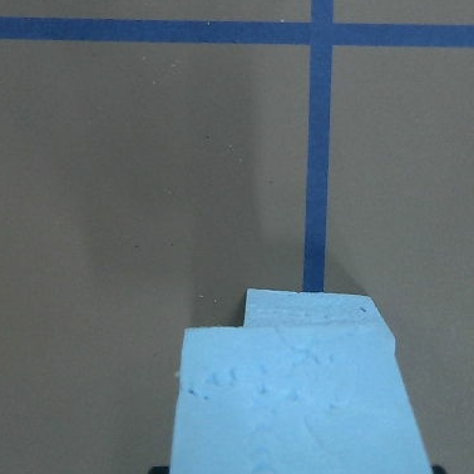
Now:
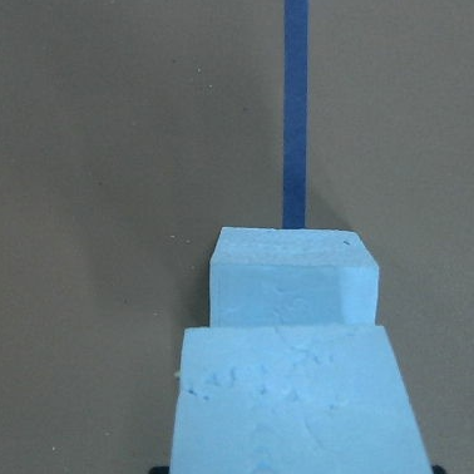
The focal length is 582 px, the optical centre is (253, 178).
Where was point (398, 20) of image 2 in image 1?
[412, 106]
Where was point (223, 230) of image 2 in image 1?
[249, 291]
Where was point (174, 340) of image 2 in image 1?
hidden
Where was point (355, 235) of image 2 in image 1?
[370, 300]
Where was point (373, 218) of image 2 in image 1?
[386, 284]
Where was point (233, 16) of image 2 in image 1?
[263, 99]
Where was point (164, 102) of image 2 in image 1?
[197, 173]
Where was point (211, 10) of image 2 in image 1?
[243, 92]
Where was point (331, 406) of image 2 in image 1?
moved
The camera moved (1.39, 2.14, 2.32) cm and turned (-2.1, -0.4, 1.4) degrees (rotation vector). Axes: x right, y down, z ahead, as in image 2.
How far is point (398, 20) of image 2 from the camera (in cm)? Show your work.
In image 1: (412, 106)
Lens distortion: small
Corrected for the turn = (412, 106) rotated by (2.1, 0.4, -1.4) degrees = (415, 80)
Shift in y = 80 - 20 = 60 px
Pixels from centre = 80 - 178 = -98 px
Depth = (focal length * move down - pixels from centre * move ahead) / shift = (582 * 2.14 - (-98) * 2.32) / 60 = (1245.48 - (-227.36)) / 60 = 1472.84 / 60 = 24.5 cm
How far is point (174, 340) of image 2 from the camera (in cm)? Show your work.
In image 1: hidden, so can't triangulate
Depth ~ 26.6 cm
